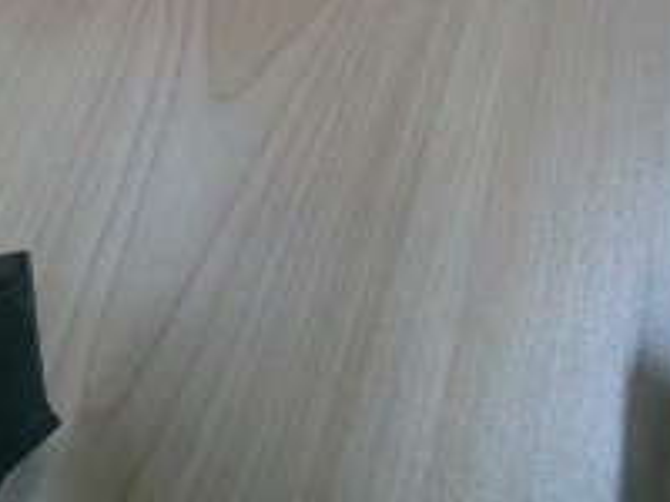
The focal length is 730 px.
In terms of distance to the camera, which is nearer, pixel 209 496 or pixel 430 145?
pixel 209 496

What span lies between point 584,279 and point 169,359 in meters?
0.063

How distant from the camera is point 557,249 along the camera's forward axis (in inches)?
4.42

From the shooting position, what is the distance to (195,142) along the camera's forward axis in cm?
12.4

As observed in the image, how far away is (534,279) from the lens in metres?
0.110

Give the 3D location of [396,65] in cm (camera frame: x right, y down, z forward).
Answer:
(1.1, -3.3, 13.0)

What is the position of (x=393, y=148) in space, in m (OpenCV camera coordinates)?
(0.010, -0.017, 0.122)

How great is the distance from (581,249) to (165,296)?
64 mm

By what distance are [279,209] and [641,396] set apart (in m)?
0.060

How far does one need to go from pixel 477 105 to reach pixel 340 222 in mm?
32

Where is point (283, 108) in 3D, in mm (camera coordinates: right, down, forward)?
(-9, -25, 127)

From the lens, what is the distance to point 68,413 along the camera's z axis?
0.335 feet

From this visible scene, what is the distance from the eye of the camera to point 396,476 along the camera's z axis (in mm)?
97

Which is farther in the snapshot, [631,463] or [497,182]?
[497,182]

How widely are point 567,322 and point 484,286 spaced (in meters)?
0.013

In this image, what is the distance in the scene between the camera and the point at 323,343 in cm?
10.6

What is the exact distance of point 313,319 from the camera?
4.25 inches

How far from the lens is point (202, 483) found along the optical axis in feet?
0.319

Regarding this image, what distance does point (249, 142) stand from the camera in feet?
0.405
